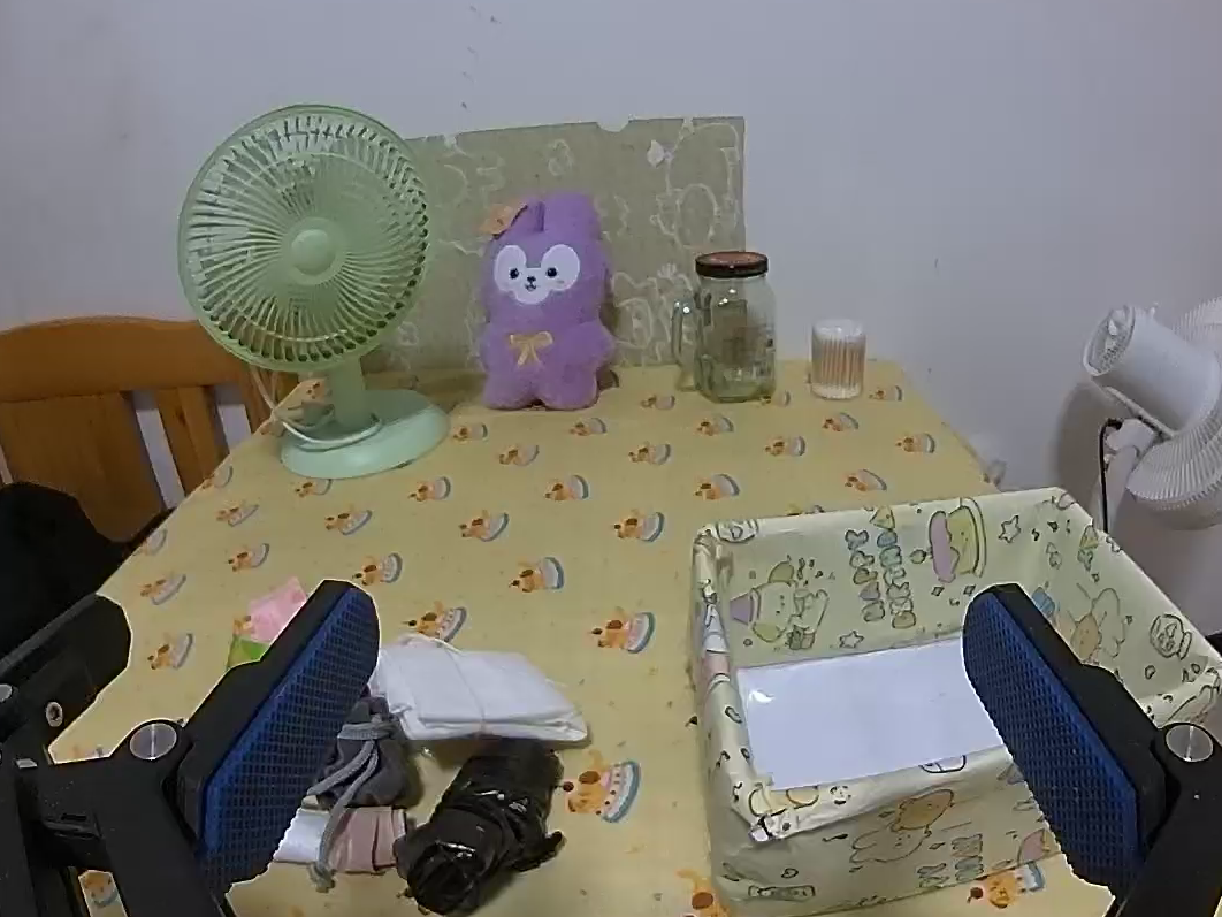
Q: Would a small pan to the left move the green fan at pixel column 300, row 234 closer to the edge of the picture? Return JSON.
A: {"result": "no"}
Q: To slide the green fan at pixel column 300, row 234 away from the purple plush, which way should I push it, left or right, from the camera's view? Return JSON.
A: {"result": "left"}
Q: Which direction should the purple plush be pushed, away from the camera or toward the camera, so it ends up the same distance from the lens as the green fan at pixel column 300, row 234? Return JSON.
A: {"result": "toward the camera"}
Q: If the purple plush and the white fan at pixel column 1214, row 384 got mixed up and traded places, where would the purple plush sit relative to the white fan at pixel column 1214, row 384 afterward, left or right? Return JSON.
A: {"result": "right"}
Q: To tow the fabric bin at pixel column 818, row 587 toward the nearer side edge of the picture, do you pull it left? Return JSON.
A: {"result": "no"}
